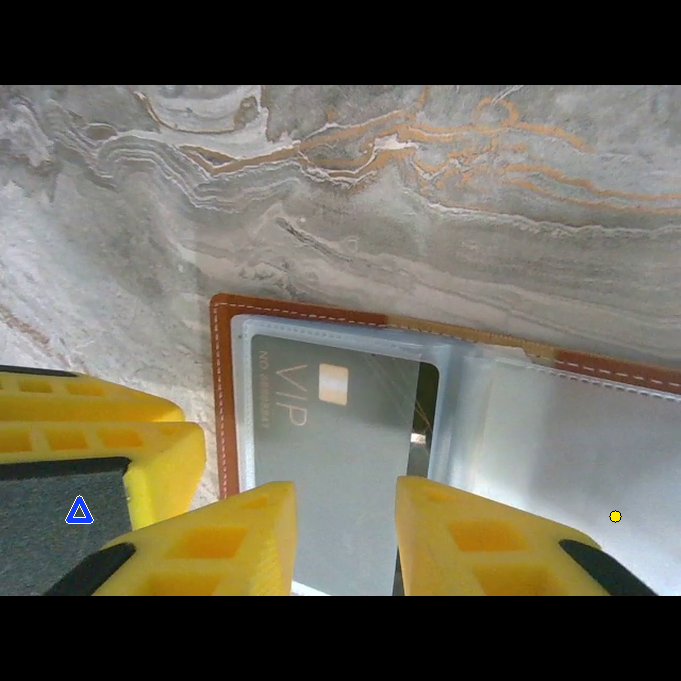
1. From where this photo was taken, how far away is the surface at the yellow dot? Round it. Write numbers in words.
four inches
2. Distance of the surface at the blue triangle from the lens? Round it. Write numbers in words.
three inches
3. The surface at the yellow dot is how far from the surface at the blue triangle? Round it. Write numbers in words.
five inches
